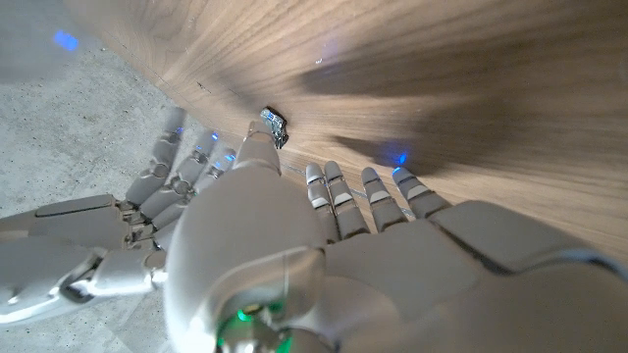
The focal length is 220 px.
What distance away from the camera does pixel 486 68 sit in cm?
8.2

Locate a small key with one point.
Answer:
(273,125)

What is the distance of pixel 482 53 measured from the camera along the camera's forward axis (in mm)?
80

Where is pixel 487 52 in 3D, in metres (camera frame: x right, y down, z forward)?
(0.064, -0.043, 0.078)

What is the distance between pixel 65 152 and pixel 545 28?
3.162 ft

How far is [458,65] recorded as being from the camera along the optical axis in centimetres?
8.8

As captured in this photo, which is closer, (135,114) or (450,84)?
(450,84)

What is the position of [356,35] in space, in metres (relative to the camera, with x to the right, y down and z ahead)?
(0.023, -0.065, 0.106)

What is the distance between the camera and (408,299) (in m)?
0.055

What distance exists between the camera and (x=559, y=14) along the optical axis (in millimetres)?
61

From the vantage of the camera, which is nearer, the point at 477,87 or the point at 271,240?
the point at 271,240

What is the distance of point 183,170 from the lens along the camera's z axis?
0.226 meters

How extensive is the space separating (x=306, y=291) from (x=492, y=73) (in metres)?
0.098

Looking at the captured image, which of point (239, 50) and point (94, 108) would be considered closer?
point (239, 50)

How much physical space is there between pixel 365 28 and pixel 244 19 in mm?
94

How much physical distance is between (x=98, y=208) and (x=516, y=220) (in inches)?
11.11

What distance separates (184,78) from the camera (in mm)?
386

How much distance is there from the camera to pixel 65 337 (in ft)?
2.455
